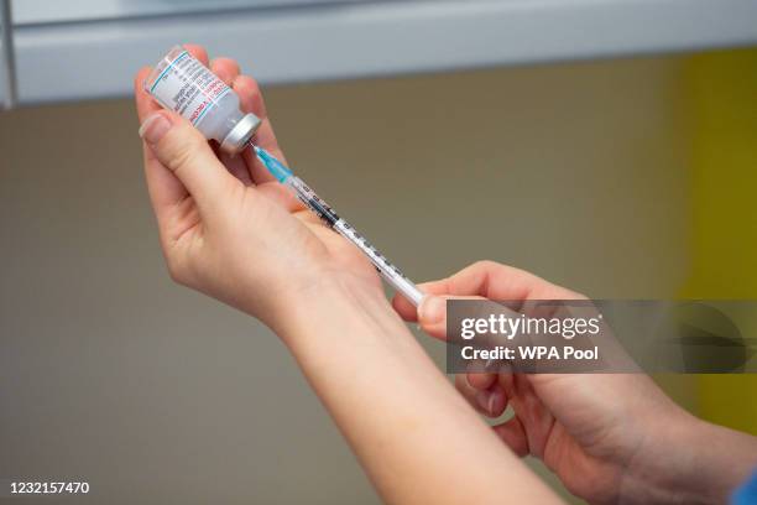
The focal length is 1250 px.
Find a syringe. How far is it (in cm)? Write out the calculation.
Location: (339, 225)
Endpoints: (252, 146), (419, 300)
Apparent size = √((419 - 252)² + (300 - 146)²) = 227 px
Actual size ≈ 9.5 cm
Depth = focal length × actual size / apparent size = 1250 × 9.5 / 227 = 52.3 cm
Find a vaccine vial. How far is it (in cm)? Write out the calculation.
Location: (202, 99)
Endpoints: (158, 62), (249, 141)
Apparent size = √((249 - 158)² + (141 - 62)²) = 121 px
Actual size ≈ 4.8 cm
Depth = focal length × actual size / apparent size = 1250 × 4.8 / 121 = 49.6 cm
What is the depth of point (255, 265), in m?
0.480
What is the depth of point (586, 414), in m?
0.517
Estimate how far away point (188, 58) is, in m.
0.488
